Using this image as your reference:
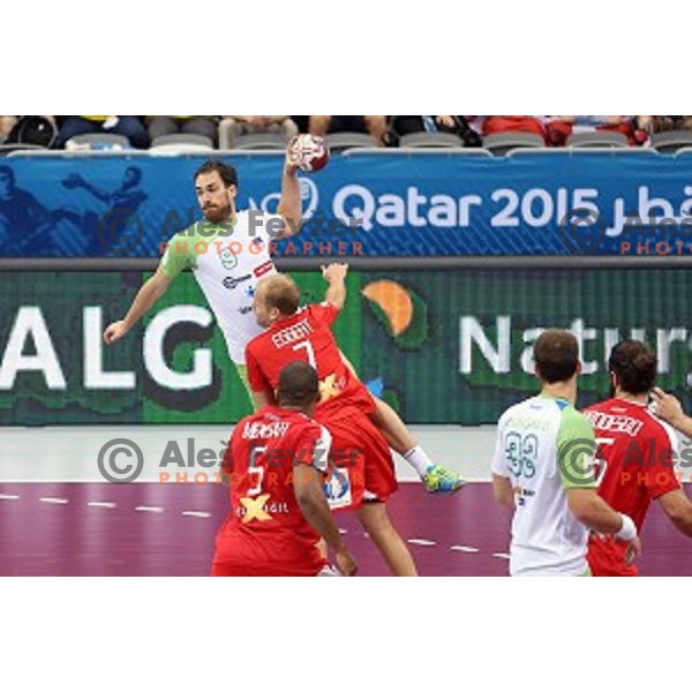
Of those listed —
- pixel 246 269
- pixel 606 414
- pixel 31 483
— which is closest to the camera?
pixel 606 414

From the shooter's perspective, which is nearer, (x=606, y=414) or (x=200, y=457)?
(x=606, y=414)

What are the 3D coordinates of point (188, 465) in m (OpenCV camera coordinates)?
(-1.20, 0.91, 17.80)

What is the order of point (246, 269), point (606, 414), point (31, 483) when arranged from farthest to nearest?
point (31, 483) > point (246, 269) > point (606, 414)

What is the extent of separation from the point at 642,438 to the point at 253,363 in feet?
8.80

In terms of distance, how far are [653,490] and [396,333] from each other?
8023mm

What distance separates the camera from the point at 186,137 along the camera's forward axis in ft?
69.9

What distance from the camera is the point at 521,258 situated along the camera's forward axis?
1881 cm

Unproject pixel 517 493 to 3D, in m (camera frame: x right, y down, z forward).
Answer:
(0.77, 0.66, 10.55)

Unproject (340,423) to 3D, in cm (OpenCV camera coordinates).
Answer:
(-3, 42, 1260)

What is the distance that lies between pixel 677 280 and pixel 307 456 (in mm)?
8634

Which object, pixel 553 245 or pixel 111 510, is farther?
pixel 553 245

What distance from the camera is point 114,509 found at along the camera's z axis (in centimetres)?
1582

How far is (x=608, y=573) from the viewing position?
1085cm

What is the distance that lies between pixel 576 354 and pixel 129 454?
786cm

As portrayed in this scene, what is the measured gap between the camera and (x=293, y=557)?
10820mm

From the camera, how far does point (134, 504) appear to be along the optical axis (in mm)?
16047

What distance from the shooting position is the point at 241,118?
853 inches

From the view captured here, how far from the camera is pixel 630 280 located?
1873cm

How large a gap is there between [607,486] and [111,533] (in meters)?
4.82

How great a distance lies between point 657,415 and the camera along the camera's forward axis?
1134 cm

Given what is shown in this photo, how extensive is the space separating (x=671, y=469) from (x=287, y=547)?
5.90ft

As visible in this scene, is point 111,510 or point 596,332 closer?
point 111,510
